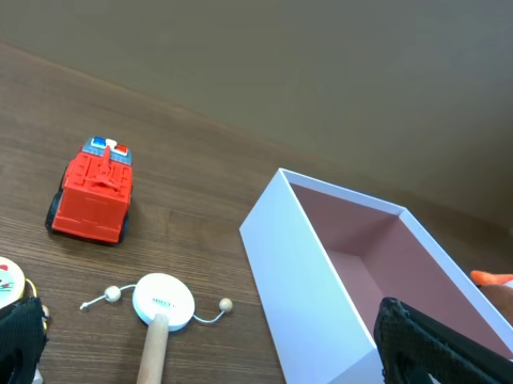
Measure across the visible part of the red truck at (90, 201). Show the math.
Physical span ≈ 8.4 cm
Opposite edges: (84, 236), (101, 138)
Apparent span = √((101 - 84)² + (236 - 138)²) = 99 px
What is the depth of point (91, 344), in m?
0.231
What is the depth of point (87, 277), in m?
0.268
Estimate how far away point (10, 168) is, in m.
0.323
